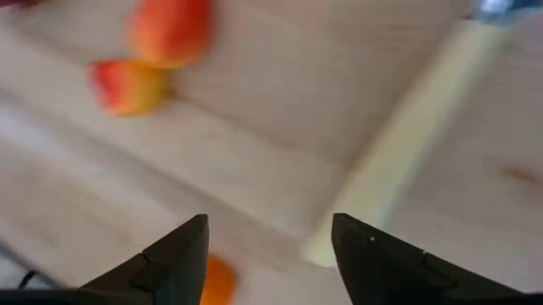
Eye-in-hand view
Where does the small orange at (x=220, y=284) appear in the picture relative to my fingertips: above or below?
Below.
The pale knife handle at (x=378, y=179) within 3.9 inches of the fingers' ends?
Yes.
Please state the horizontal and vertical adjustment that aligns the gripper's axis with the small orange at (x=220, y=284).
Left by 22 millimetres, down by 68 millimetres.
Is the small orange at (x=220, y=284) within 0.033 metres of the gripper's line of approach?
No.
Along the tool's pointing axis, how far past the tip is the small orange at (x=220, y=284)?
50 millimetres.
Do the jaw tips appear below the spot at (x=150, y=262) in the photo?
No.
